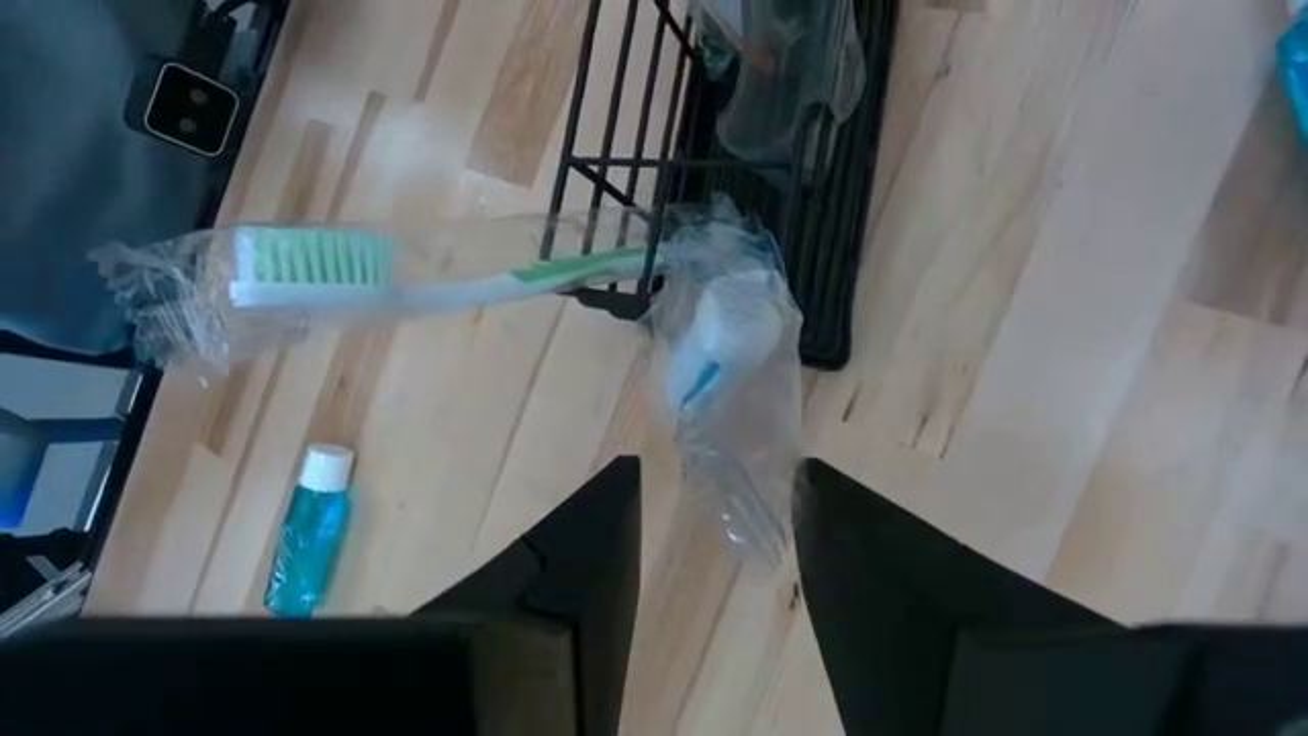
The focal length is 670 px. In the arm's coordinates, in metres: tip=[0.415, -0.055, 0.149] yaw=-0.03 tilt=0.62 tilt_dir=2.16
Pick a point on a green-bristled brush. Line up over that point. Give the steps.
Green-bristled brush: pixel (364, 291)
Going straight down, the gripper lands at: (839, 472)
Gap right in the image ≈ -0.069 m
Gap up in the image ≈ 0.037 m
Image right, in the arm's axes = (cos(yaw), sin(yaw)) = (cos(-0.03), sin(-0.03)) = (1.000, -0.030)
Image up, in the arm's axes = (-sin(yaw), cos(yaw)) = (0.030, 1.000)
Move = gap right × image right + gap up × image up = -0.069 × (1.000, -0.030) + 0.037 × (0.030, 1.000) = (-0.068, 0.039) m
New position = tip + move = (0.415, -0.055) + (-0.068, 0.039) = (0.347, -0.016) m
Length of the move = √((-0.068)² + 0.039²) = 0.078 m
Lined up before moving (within 0.02 m)? 0.078 ≥ 0.02, so no
